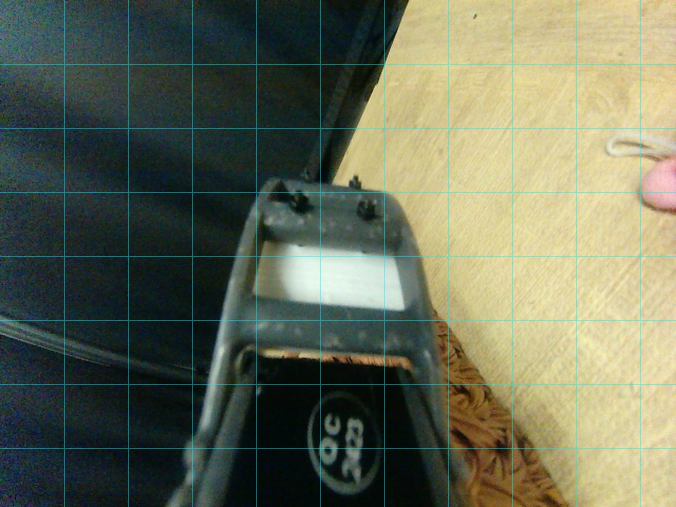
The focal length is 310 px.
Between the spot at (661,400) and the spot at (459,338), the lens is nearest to the spot at (661,400).
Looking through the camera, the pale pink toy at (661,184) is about 12.7 centimeters away.
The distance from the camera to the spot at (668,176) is 12.6 centimeters.
